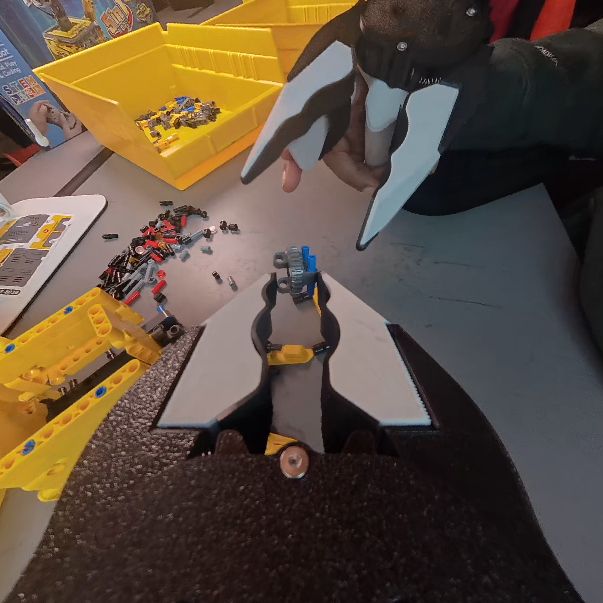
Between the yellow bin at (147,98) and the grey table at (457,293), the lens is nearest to the grey table.
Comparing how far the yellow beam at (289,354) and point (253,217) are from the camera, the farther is point (253,217).
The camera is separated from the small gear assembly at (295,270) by 140 millimetres.
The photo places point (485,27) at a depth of 139 millimetres.
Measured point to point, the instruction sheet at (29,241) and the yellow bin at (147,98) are 341 millimetres apart.
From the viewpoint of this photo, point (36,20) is 382 millimetres away.
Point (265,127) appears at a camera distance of 150 millimetres.
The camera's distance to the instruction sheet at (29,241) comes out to 294 millimetres.
